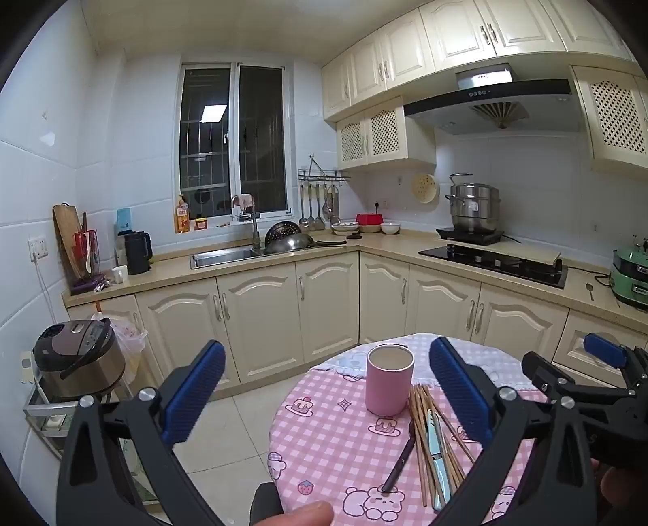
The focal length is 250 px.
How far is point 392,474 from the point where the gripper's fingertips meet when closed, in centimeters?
30.6

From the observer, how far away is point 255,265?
121.8 cm

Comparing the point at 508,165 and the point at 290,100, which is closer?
the point at 508,165

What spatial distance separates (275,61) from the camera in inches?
59.32

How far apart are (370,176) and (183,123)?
1622 millimetres

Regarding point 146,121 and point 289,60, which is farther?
point 289,60

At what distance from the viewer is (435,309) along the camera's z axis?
1.11m

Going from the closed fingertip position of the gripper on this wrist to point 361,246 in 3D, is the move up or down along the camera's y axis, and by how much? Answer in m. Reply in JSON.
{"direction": "up", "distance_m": 0.183}

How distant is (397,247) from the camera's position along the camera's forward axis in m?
1.44

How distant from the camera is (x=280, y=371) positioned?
1.43 meters

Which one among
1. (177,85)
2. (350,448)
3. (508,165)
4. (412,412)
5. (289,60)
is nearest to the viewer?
(350,448)

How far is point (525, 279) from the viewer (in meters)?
0.76

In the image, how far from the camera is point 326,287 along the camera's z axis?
1.47 meters

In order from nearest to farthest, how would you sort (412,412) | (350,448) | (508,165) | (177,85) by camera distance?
(350,448) < (412,412) < (508,165) < (177,85)

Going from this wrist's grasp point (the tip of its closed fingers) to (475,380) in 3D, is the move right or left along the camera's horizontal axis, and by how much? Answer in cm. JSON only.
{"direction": "right", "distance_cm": 5.5}

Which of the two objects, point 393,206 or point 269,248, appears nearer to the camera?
point 269,248

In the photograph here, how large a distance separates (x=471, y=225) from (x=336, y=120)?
1.41m

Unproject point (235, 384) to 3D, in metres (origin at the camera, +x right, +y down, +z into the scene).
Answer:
(-0.537, 0.670, 1.287)

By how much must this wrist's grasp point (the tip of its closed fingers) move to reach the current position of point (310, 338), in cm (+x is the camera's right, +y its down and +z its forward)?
(-10.1, 37.6, 136.1)

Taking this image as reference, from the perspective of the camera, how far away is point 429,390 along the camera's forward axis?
43.1 centimetres

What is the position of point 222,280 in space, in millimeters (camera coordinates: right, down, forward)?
(-506, 47, 1142)

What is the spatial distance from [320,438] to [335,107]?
6.673ft

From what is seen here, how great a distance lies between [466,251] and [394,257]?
0.39m

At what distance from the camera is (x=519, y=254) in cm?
82.7

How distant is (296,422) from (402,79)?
160.6 centimetres

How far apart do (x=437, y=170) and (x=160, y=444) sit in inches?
72.44

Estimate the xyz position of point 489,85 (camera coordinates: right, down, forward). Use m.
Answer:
(0.676, -0.771, 0.651)
